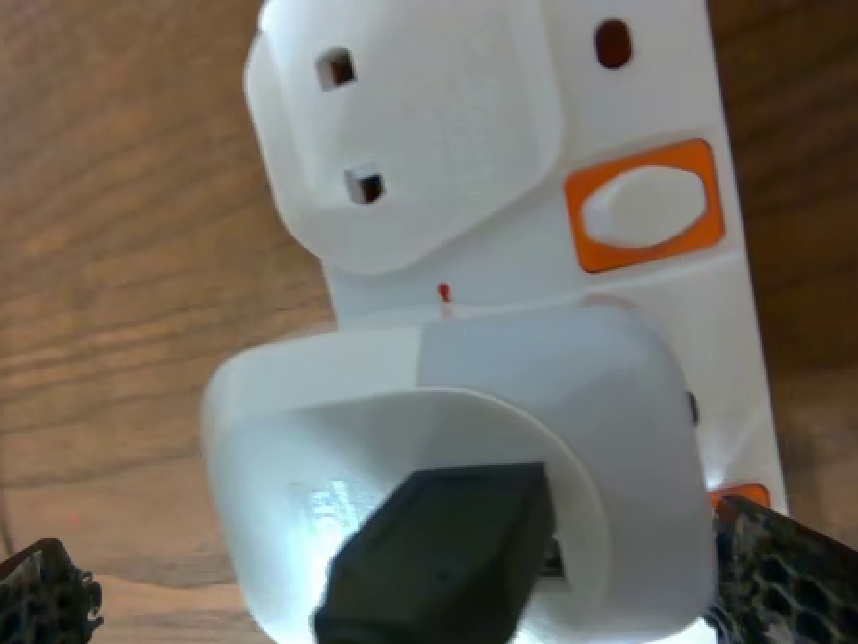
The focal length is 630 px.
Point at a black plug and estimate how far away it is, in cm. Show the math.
Position in the image: (435, 568)
Edge pixels: (343, 549), (518, 619)
Apparent span = √((518 - 343)² + (619 - 549)²) = 188 px
Actual span ≈ 1.6 cm
Distance = focal length · actual span / apparent span = 630 · 1.6 / 188 = 5.4 cm
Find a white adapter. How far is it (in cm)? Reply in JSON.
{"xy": [495, 135], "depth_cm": 9.2}
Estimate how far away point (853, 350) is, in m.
0.106
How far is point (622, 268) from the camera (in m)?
0.093
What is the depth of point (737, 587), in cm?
8.3
